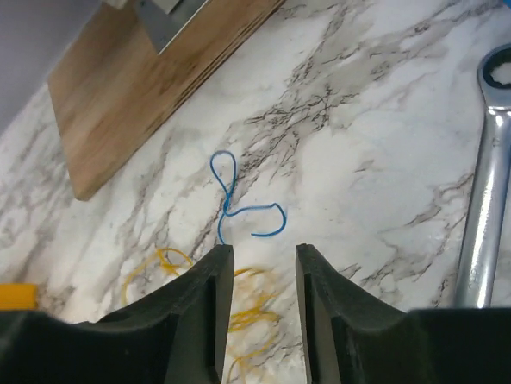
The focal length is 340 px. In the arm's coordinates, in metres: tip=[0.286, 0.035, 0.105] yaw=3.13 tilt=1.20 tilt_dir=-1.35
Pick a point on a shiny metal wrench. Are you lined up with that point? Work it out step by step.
Shiny metal wrench: pixel (504, 99)
Spot straight below the gripper: (338, 269)
Offset right in the picture ~ 0.107 m
Offset up in the picture ~ 0.088 m
Picture right, in the arm's axes = (cos(yaw), sin(yaw)) = (cos(3.13), sin(3.13)) = (-1.000, 0.012)
Picture up, in the arm's axes = (-sin(yaw), cos(yaw)) = (-0.012, -1.000)
Move = offset right * picture right + offset up * picture up = 0.107 * (-1.000, 0.012) + 0.088 * (-0.012, -1.000) = (-0.108, -0.087) m
Goal = tip + move = (0.286, 0.035) + (-0.108, -0.087) = (0.178, -0.052) m
Length of the move = sqrt((-0.108)**2 + (-0.087)**2) = 0.139 m
Lined up (within 0.02 m)? 0.139 >= 0.02, so no
